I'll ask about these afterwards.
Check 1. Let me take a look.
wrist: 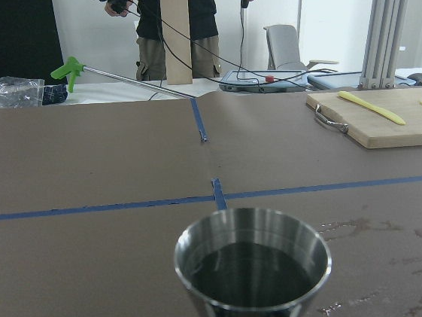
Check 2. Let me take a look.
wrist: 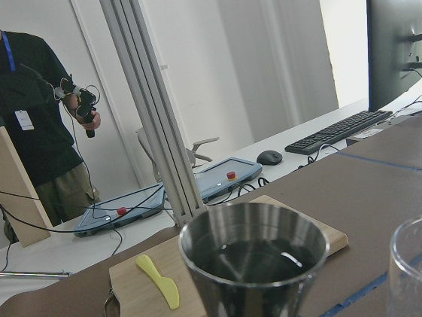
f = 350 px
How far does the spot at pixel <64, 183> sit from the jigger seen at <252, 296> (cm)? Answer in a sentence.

My estimate is 157cm.

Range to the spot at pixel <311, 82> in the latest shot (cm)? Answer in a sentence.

I'd estimate 250cm.

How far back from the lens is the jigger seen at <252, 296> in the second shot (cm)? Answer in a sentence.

The depth is 15cm.

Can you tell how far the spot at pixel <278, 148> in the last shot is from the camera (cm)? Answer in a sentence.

I'd say 137cm.

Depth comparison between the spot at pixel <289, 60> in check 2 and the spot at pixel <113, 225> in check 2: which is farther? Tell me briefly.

Probably the spot at pixel <289, 60> in check 2.

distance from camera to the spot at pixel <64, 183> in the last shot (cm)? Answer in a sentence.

That's 157cm.

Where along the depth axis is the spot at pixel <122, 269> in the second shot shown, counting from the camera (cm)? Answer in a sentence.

The camera is 60cm from the spot at pixel <122, 269> in the second shot shown.

